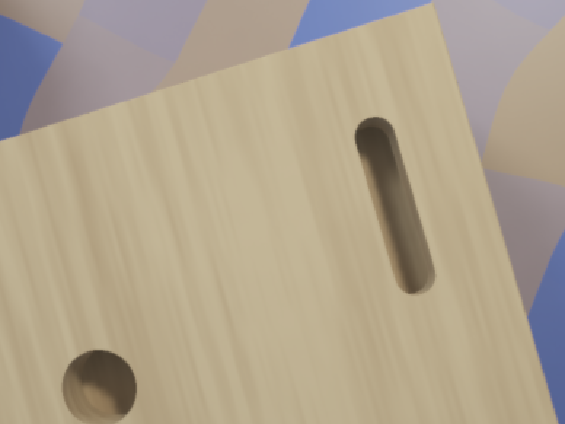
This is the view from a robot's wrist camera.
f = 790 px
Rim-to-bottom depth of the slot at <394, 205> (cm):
1.5 cm
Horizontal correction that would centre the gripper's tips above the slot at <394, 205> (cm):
6.7 cm
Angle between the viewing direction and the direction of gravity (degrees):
5 deg
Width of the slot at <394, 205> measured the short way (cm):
1.1 cm
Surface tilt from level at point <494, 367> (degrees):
0 deg
